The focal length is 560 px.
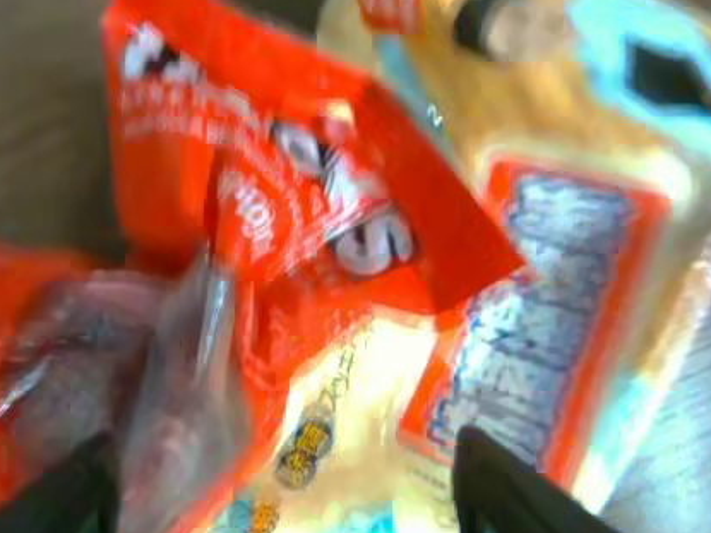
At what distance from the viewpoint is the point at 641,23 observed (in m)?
0.141

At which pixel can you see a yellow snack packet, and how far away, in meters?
(598, 261), 0.146 meters

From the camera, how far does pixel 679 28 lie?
0.471 feet

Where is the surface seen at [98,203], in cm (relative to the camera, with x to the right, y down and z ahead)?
(-8.0, -2.0, 16.5)

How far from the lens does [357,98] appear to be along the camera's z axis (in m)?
0.131

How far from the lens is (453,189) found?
13.5 centimetres

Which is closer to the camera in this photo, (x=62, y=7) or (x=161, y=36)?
(x=161, y=36)

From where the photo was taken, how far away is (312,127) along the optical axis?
13.1cm

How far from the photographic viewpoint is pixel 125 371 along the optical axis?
12.7 cm

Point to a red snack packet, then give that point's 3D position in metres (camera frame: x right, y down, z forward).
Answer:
[254, 245], at (-0.023, -0.005, 0.127)

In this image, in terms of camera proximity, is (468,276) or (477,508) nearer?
(477,508)

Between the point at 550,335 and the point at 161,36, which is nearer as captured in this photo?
the point at 161,36

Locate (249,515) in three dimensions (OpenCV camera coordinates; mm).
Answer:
(-28, 66, 146)

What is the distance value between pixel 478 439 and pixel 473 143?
0.281ft

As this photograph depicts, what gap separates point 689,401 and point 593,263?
0.099 meters

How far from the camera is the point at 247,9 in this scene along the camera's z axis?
180mm

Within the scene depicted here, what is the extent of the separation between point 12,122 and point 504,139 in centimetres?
14.5

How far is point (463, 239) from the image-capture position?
0.138 metres

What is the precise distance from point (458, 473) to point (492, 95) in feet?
0.310
